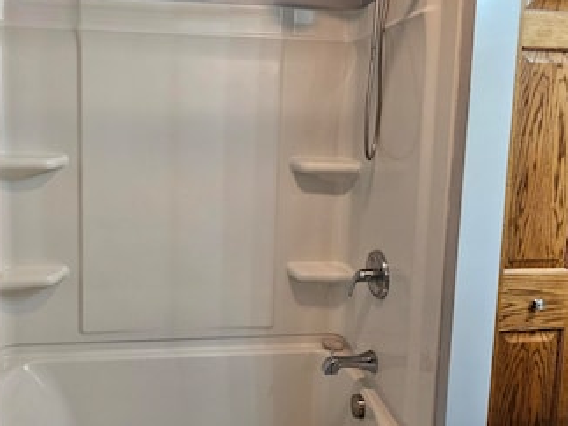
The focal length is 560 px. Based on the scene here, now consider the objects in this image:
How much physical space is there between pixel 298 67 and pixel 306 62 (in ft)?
0.14

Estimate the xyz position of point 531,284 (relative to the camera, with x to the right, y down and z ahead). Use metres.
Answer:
(0.71, 0.20, 1.70)

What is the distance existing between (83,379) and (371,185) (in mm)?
1414

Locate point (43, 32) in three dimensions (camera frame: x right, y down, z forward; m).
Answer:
(-0.95, -0.71, 2.06)

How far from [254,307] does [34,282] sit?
36.1 inches

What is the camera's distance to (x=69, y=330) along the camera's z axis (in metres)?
2.33

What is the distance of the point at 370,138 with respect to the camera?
83.7 inches

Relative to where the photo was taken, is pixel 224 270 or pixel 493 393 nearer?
pixel 493 393

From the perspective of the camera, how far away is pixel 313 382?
2.48 metres

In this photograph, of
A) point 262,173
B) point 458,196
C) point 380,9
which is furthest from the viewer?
point 262,173

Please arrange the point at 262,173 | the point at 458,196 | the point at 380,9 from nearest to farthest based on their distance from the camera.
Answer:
the point at 458,196
the point at 380,9
the point at 262,173

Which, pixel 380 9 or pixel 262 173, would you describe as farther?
pixel 262 173

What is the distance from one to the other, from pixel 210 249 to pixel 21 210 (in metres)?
0.78

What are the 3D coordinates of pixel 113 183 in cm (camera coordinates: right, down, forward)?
(-71, -12, 224)

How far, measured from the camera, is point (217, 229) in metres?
2.38

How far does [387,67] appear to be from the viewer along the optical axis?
2.01 m

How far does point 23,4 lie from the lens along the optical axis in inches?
79.4

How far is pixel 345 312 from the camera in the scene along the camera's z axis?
8.08 feet

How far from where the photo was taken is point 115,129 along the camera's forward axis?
2190 millimetres

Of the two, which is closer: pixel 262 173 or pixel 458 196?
pixel 458 196

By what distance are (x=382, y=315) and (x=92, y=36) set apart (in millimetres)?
1529

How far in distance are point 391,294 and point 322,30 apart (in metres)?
1.12

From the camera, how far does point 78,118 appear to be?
215 cm
